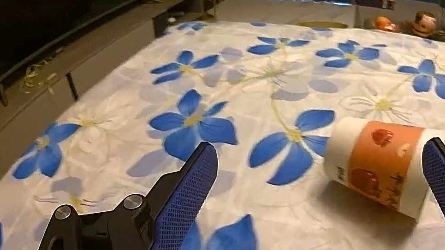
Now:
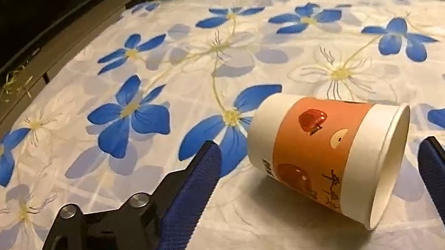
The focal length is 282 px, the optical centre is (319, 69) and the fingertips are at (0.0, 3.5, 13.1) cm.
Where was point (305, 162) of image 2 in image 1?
[376, 167]
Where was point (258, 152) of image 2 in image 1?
[334, 160]
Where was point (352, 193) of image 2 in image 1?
[408, 193]
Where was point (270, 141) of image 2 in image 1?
[347, 151]
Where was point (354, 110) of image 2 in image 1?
[411, 131]
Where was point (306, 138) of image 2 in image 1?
[378, 149]
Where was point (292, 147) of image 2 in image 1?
[367, 156]
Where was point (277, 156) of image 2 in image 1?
[353, 162]
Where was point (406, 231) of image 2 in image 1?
[440, 227]
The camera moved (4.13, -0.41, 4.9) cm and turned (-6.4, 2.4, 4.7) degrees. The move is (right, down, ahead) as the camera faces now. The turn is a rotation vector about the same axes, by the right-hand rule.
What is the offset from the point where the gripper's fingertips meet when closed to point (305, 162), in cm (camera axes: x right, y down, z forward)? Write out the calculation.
Match in image 1: (376, 167)
Lens distortion: small
Corrected for the turn = (376, 167) rotated by (6.4, -2.4, -4.7) degrees = (369, 128)
Parallax in x = 369 - 305 = 64 px
Pixels from centre = 369 - 319 = 50 px
Depth = (focal length × move right - pixels from centre × move ahead) / parallax = (282 × 4.13 - 50 × 4.9) / 64 = (1164.66 - 245) / 64 = 919.66 / 64 = 14.4 cm
Right of the camera ≈ -0.7 cm
Down from the camera ≈ 4.9 cm
Offset = (right, down, depth) - fingertips = (-0.7, 4.9, 14.4) - (0.0, 3.5, 13.1) = (-0.7, 1.4, 1.3) cm
Would the fingertips close on that exact spot? maybe
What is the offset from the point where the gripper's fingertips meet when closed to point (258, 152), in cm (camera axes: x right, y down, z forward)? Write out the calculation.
Match in image 1: (334, 160)
Lens distortion: small
Corrected for the turn = (334, 160) rotated by (6.4, -2.4, -4.7) degrees = (328, 125)
Parallax in x = 328 - 258 = 70 px
Pixels from centre = 328 - 319 = 9 px
Depth = (focal length × move right - pixels from centre × move ahead) / parallax = (282 × 4.13 - 9 × 4.9) / 70 = (1164.66 - 44.1) / 70 = 1120.56 / 70 = 16.0 cm
Right of the camera ≈ -3.6 cm
Down from the camera ≈ 4.9 cm
Offset = (right, down, depth) - fingertips = (-3.6, 4.9, 16.0) - (0.0, 3.5, 13.1) = (-3.6, 1.4, 2.9) cm
Would the fingertips close on that exact spot? no
